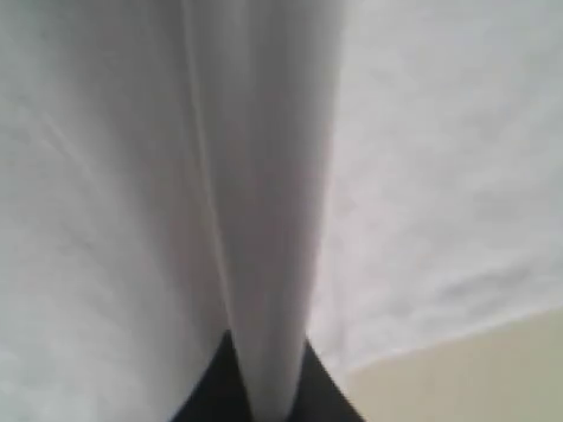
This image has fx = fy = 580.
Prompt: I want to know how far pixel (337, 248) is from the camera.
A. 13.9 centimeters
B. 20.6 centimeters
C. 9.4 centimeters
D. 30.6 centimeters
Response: B

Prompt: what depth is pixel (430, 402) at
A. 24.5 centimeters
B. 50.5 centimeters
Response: A

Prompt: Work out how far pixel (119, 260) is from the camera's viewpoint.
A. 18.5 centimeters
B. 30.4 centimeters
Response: A

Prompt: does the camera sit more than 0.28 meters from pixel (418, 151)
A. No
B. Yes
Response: A

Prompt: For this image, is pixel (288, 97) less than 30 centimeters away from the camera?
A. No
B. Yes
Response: B

